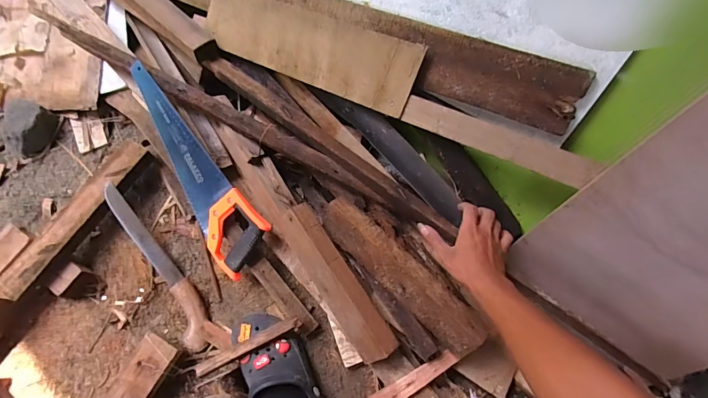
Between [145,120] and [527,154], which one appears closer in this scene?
[527,154]

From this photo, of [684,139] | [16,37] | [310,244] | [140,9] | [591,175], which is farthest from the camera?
[16,37]

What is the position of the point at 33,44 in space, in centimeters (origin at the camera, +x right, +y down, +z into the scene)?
(-76.1, -36.7, 87.1)

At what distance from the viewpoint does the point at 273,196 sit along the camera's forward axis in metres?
0.703

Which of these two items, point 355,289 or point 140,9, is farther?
point 140,9

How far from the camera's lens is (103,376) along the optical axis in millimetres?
675

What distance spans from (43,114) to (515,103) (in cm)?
96.3

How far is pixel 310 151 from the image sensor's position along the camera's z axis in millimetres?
692

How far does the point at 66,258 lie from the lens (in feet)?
2.329

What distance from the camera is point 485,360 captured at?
67.8 centimetres

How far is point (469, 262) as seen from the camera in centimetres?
56.0

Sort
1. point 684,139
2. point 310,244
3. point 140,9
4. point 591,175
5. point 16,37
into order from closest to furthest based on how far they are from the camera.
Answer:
point 684,139 → point 591,175 → point 310,244 → point 140,9 → point 16,37

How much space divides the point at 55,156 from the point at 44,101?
0.465ft

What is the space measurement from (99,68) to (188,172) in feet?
1.308

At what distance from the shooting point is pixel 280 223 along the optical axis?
0.704 m

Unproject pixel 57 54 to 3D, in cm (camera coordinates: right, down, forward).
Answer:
(-70.0, -34.1, 86.9)

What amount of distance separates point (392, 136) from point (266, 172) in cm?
24.3

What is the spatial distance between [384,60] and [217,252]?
448 mm

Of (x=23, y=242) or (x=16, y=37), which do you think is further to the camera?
(x=16, y=37)

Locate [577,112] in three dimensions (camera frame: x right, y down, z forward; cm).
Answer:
(33.5, -13.1, 60.9)

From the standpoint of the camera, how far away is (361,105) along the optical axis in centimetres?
68.1

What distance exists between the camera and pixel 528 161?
0.617 meters

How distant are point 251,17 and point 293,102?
0.566 feet
